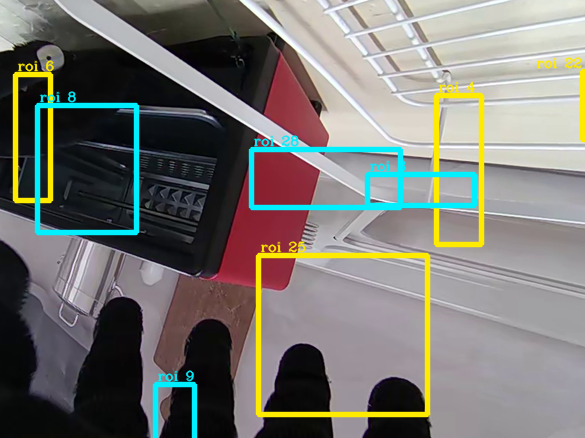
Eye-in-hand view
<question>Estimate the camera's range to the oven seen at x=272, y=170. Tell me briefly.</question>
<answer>Somewhere near 30.2 cm.</answer>
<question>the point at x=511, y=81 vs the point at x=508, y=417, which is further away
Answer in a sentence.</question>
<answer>The point at x=508, y=417 is further away.</answer>
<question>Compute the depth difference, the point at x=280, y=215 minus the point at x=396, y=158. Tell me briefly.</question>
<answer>Looks like -17.0 cm.</answer>
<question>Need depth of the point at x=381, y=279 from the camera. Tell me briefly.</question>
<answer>51.1 cm or so.</answer>
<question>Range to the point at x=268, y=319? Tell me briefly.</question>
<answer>Roughly 55.5 cm.</answer>
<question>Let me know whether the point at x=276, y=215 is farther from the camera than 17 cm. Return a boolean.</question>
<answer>true</answer>
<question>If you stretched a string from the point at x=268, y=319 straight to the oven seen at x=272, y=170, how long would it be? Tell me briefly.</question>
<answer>Around 31.1 cm, point to point.</answer>
